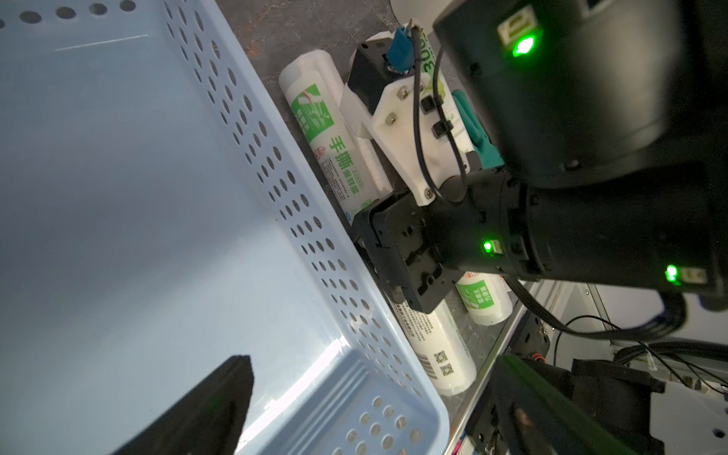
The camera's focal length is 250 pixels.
Give me the range from the camera to pixel (488, 377). Tell me briefly. Answer: The camera is 321 mm from pixel (488, 377).
Tell me the distance from the camera to pixel (421, 207). Tell me briefly. Answer: Roughly 144 mm.
How far apart are pixel (488, 377) and pixel (577, 95) in real space, point to point? Tell me briefly. Answer: Looks like 344 mm.
How far from the camera would you say pixel (394, 251) is? Tell me briefly. Answer: About 140 mm from the camera.
Give me the range from the camera to pixel (77, 416). Tell me briefly. Answer: It's about 142 mm away.
Give me the direct distance from pixel (426, 319) to pixel (77, 416). Tell me briefly. Answer: Roughly 232 mm in a straight line.
Which is the closer of the two, pixel (426, 319) or pixel (577, 95)? Tell me briefly. Answer: The closer one is pixel (577, 95).
